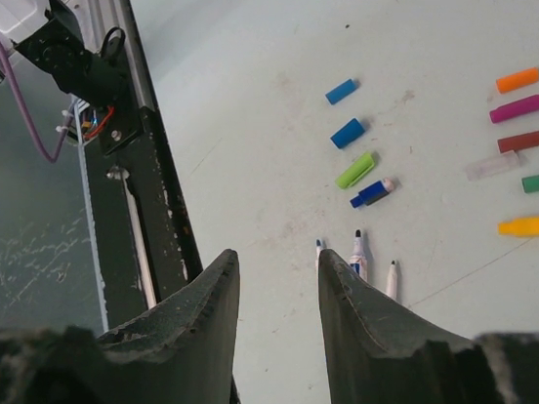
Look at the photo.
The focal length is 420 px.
Relative to the fingertips, is the blue cap @ 352,130 or the white pen @ 357,254 nearer?
white pen
Question for the scene: gripper goes 9.3 centimeters ahead in its facing direction — is the orange cap @ 527,76 still beyond it? Reply YES or NO.
YES
How far do I need to slide sideways to line up with the orange cap @ 527,76 in centimetres? Roughly is fine.
right: 20
